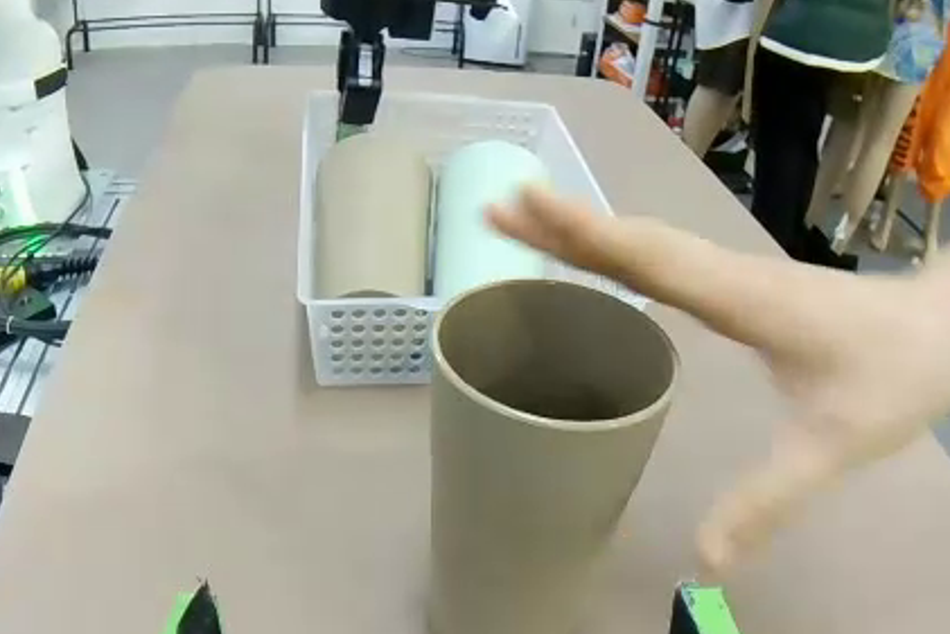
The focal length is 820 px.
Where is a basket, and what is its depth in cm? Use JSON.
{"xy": [368, 341], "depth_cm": 46.8}
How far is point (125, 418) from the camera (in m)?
0.460
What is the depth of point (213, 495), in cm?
41.9
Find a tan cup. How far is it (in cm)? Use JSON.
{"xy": [553, 380], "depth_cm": 33.1}
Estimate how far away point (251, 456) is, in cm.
44.5
